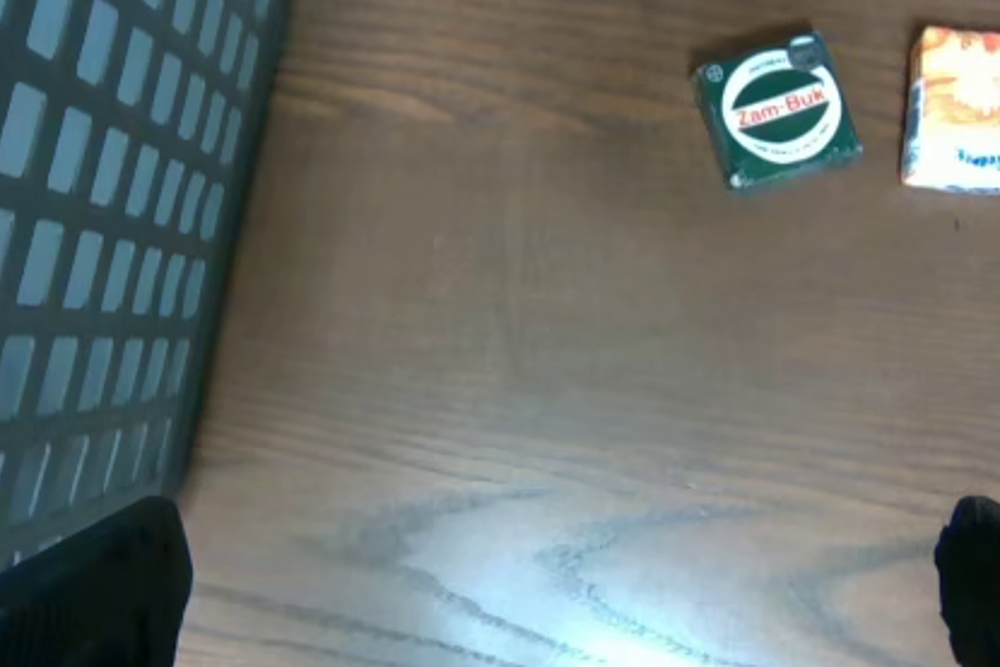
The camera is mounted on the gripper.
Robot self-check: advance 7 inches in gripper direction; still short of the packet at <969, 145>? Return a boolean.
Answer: true
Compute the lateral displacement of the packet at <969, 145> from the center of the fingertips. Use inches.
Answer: 7.6 inches to the right
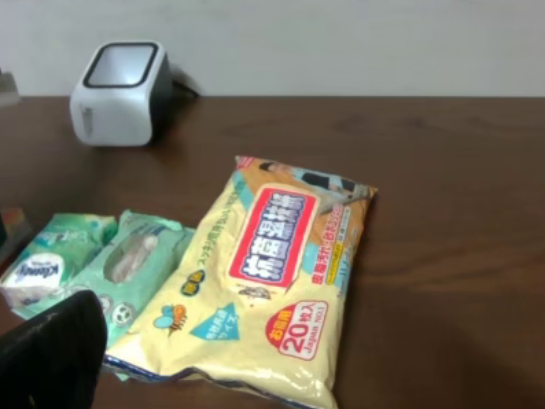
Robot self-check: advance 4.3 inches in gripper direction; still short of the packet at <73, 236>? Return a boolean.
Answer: true
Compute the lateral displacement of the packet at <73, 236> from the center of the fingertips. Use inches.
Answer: 7.0 inches to the left
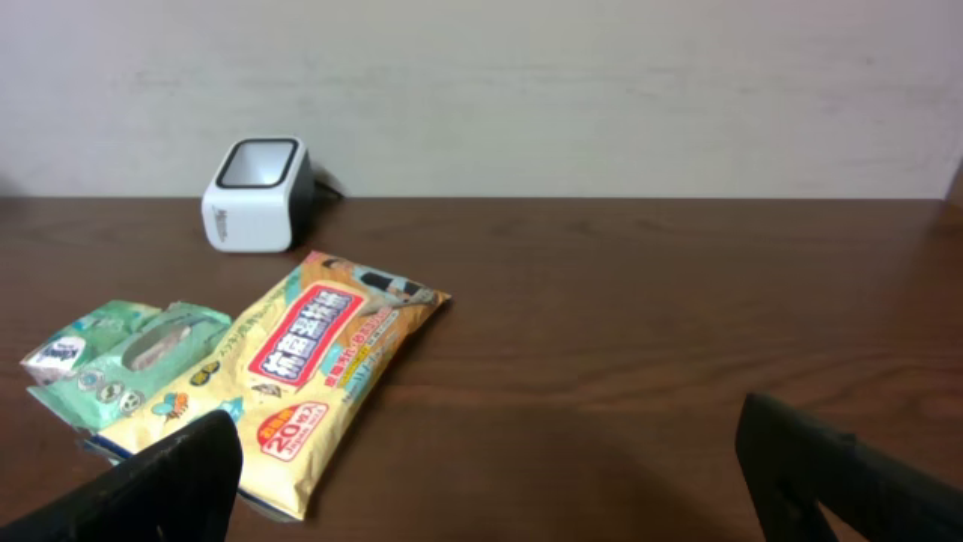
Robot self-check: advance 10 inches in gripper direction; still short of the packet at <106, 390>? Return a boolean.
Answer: false
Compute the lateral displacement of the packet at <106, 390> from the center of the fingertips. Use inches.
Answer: 9.0 inches to the left
